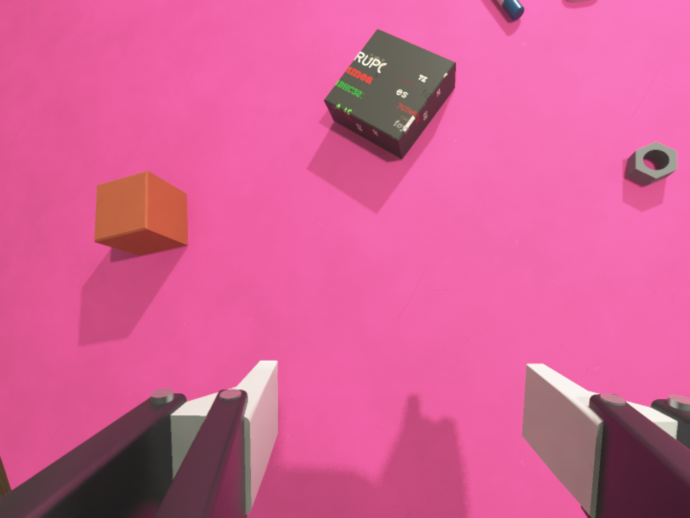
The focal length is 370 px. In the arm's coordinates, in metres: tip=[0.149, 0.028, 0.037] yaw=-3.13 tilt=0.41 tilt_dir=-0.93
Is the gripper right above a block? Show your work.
Block: pixel (141, 215)
Going straight down, the gripper lands at: (422, 373)
Offset right in the image ≈ -0.178 m
Offset up in the image ≈ 0.097 m
Image right, in the arm's axes = (cos(yaw), sin(yaw)) = (cos(-3.13), sin(-3.13)) = (-1.000, -0.012)
Image up, in the arm's axes = (-sin(yaw), cos(yaw)) = (0.012, -1.000)
Move = offset right × image right + offset up × image up = -0.178 × (-1.000, -0.012) + 0.097 × (0.012, -1.000) = (0.179, -0.095) m
New position = tip + move = (0.149, 0.028) + (0.179, -0.095) = (0.328, -0.067) m
Distance to move = √(0.179² + (-0.095)²) = 0.203 m
Lined up (within 0.02 m)? 0.203 ≥ 0.02, so no
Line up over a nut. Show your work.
Nut: pixel (656, 154)
Going straight down, the gripper lands at: (422, 373)
Offset right in the image ≈ 0.134 m
Offset up in the image ≈ 0.122 m
Image right, in the arm's axes = (cos(yaw), sin(yaw)) = (cos(-3.13), sin(-3.13)) = (-1.000, -0.012)
Image up, in the arm's axes = (-sin(yaw), cos(yaw)) = (0.012, -1.000)
Move = offset right × image right + offset up × image up = 0.134 × (-1.000, -0.012) + 0.122 × (0.012, -1.000) = (-0.133, -0.124) m
New position = tip + move = (0.149, 0.028) + (-0.133, -0.124) = (0.016, -0.096) m
Distance to move = √((-0.133)² + (-0.124)²) = 0.182 m
Already lined up (within 0.02 m)? 0.182 ≥ 0.02, so no
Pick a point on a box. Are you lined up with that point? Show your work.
Box: pixel (391, 92)
Going straight down, the gripper lands at: (422, 373)
Offset right in the image ≈ -0.013 m
Offset up in the image ≈ 0.174 m
Image right, in the arm's axes = (cos(yaw), sin(yaw)) = (cos(-3.13), sin(-3.13)) = (-1.000, -0.012)
Image up, in the arm's axes = (-sin(yaw), cos(yaw)) = (0.012, -1.000)
Move = offset right × image right + offset up × image up = -0.013 × (-1.000, -0.012) + 0.174 × (0.012, -1.000) = (0.015, -0.174) m
New position = tip + move = (0.149, 0.028) + (0.015, -0.174) = (0.164, -0.146) m
Distance to move = √(0.015² + (-0.174)²) = 0.175 m
Lined up (within 0.02 m)? 0.175 ≥ 0.02, so no
